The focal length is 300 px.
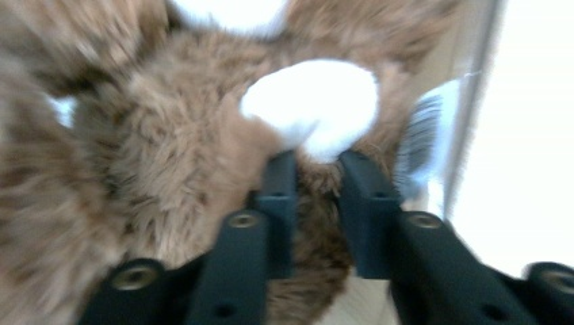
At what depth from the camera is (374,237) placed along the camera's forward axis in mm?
75
